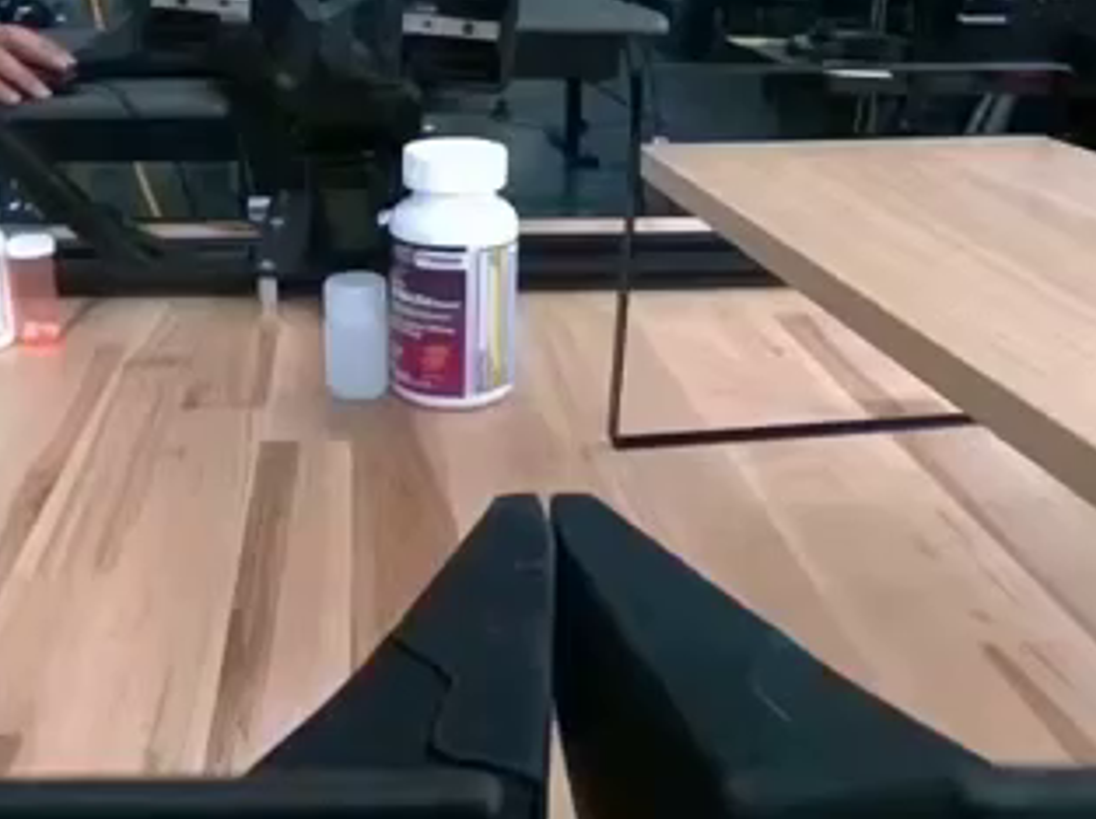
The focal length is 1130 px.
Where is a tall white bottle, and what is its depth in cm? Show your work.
Position in the image: (456, 271)
Edge pixels: (453, 138), (453, 407)
Apparent size = 407 - 138 = 269 px
Actual size: about 13.7 cm
Depth = focal length * actual size / apparent size = 1130 * 13.7 / 269 = 57.6 cm
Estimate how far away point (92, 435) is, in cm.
55.5
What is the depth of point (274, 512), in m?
0.490
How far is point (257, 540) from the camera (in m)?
0.468
